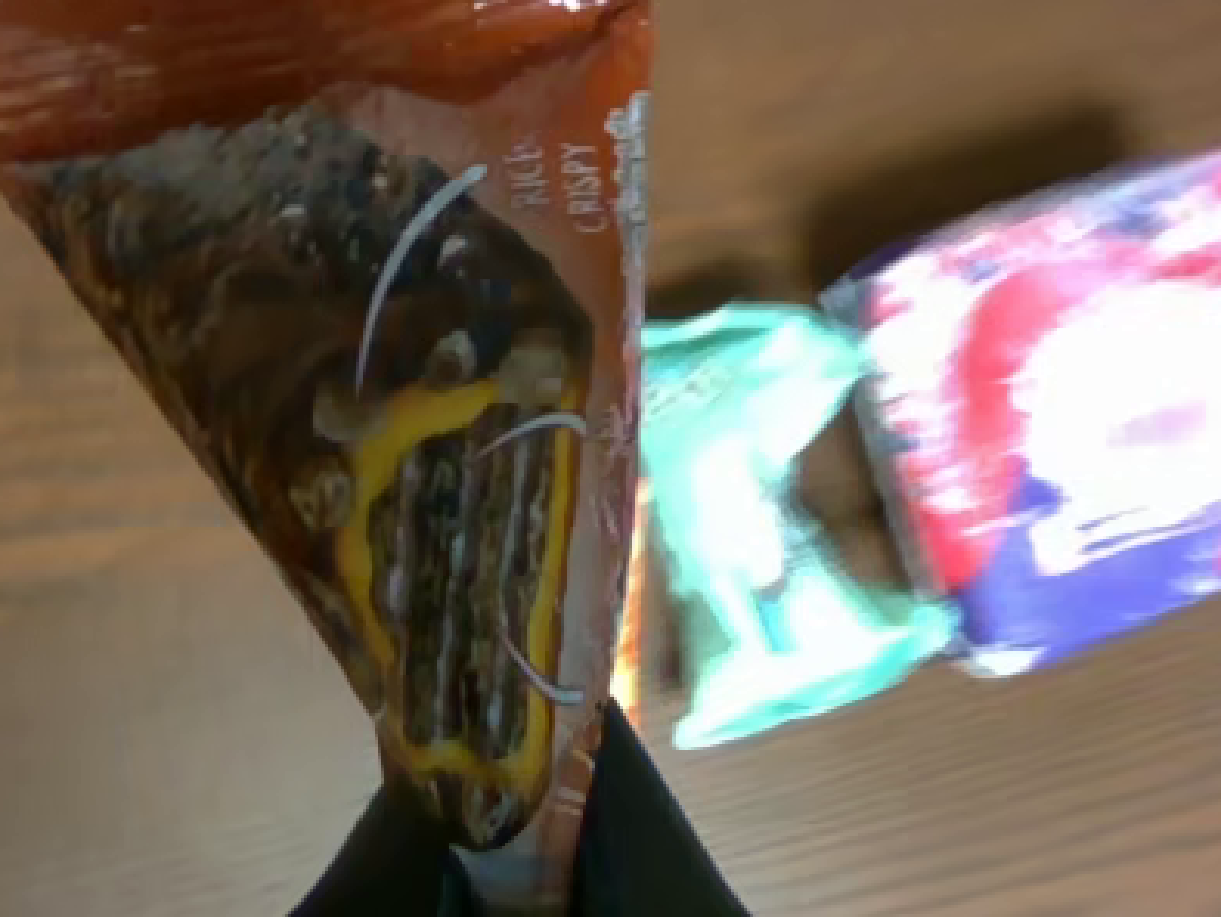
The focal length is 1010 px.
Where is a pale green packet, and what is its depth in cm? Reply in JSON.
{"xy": [804, 639], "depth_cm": 27.0}
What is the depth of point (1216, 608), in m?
0.335
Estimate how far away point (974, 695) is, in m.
0.322
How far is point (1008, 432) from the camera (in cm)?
26.4
